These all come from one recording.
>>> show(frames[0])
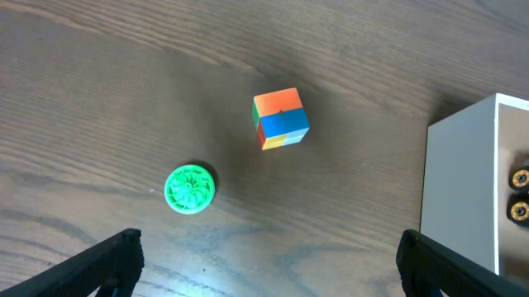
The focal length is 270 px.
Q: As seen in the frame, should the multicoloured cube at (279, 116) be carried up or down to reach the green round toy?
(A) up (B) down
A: B
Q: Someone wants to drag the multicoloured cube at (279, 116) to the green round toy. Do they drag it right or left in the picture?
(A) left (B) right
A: A
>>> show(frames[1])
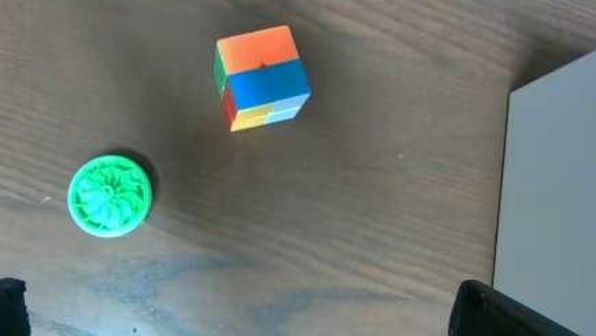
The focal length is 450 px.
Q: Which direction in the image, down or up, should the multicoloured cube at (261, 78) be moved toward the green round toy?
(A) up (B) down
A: B
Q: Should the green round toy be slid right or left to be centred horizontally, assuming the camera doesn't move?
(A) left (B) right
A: B
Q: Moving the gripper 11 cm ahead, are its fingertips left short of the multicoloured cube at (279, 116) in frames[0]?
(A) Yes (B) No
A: A
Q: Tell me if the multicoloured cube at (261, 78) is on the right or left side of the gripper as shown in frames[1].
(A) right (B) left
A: A
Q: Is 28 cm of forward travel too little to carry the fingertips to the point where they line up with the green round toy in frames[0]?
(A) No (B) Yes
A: A
